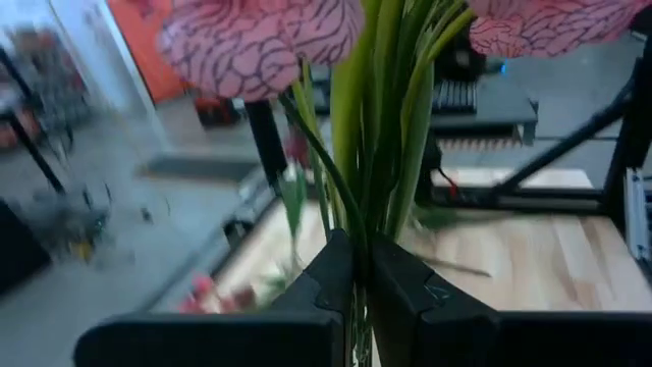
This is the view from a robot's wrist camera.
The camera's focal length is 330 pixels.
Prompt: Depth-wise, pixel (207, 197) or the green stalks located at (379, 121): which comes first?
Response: green stalks located at (379, 121)

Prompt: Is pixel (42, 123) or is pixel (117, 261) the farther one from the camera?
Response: pixel (42, 123)

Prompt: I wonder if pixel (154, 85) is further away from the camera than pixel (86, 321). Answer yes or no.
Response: Yes.

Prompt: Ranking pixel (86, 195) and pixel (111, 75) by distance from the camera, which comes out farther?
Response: pixel (111, 75)

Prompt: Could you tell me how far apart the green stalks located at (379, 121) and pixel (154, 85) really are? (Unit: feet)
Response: 20.3

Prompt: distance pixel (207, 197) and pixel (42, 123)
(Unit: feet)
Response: 5.6

